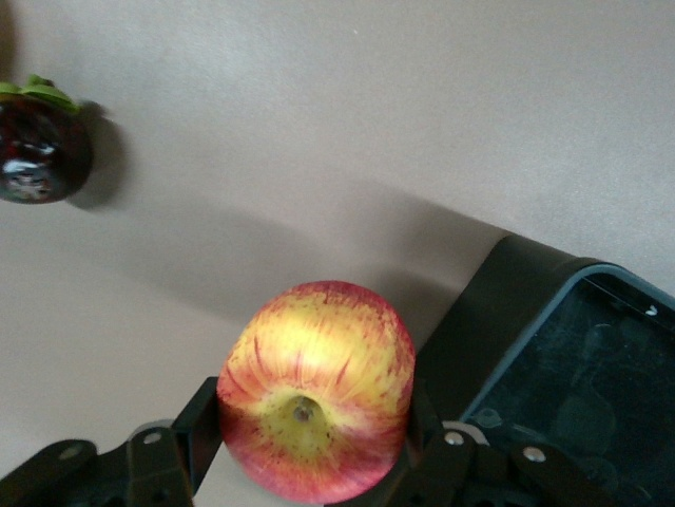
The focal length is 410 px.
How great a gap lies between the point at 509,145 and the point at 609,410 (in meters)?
0.184

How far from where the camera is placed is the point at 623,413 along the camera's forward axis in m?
0.264

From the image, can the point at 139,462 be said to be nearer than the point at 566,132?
Yes

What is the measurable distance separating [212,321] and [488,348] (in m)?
0.181

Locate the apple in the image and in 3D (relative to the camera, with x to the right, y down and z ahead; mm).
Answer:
(316, 389), at (-7, 40, 124)

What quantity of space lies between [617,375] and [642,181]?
0.399 ft

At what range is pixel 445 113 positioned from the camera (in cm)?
22.8

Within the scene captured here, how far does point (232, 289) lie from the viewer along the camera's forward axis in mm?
268

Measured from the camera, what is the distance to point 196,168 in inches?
9.81

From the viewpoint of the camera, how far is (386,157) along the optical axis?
0.779 ft

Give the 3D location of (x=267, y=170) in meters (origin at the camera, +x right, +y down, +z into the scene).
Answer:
(-0.044, -0.052, 0.246)

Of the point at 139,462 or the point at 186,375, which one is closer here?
the point at 139,462

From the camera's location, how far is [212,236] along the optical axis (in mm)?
260

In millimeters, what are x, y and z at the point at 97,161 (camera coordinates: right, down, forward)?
(-152, -61, 253)

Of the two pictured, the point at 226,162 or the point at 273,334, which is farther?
the point at 226,162

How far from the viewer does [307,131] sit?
0.779 feet

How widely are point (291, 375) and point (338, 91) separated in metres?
0.168

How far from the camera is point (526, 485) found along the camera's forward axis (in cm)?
9.7
